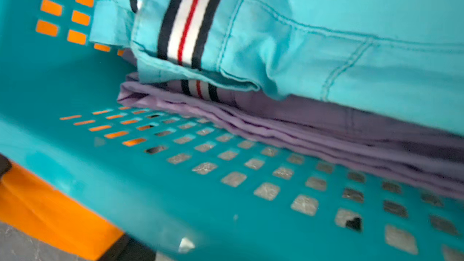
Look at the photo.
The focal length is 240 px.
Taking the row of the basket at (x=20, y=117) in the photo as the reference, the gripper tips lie below it.
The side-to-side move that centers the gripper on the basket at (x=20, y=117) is 10.1 centimetres to the left.
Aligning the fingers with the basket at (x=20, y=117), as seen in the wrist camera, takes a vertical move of 3.2 centimetres up.
